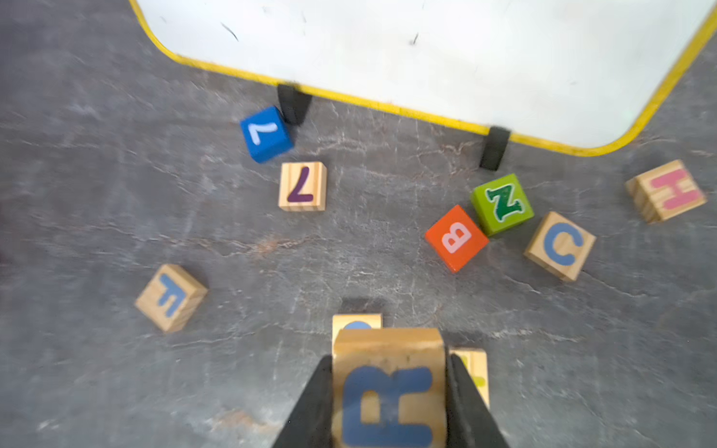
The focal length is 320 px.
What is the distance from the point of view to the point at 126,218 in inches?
10.04

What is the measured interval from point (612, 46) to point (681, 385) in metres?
0.18

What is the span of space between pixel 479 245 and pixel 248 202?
163mm

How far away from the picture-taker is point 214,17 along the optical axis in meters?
0.23

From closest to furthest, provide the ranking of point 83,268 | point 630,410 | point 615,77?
point 615,77 → point 630,410 → point 83,268

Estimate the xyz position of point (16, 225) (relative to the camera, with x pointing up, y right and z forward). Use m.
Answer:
(0.001, -0.258, 0.268)

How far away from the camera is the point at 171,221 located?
24.9 centimetres

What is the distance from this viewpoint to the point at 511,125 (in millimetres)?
194

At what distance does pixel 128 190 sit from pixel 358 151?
7.00 inches

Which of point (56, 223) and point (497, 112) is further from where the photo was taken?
point (56, 223)

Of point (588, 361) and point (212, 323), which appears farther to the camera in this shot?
point (212, 323)

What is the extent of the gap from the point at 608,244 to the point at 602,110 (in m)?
0.08

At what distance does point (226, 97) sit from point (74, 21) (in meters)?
0.18

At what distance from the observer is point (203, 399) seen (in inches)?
8.72

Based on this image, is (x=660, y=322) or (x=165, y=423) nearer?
(x=660, y=322)

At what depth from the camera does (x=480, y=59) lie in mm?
174

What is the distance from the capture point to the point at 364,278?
21.8 cm

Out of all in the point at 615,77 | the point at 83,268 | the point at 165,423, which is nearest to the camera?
the point at 615,77

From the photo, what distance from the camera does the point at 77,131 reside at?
277mm

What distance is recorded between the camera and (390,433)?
0.282 feet

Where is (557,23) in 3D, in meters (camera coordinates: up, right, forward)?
(0.093, 0.099, 0.146)

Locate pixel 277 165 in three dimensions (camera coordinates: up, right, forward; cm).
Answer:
(4.1, -5.8, 24.3)

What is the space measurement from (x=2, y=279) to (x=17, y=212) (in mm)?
47
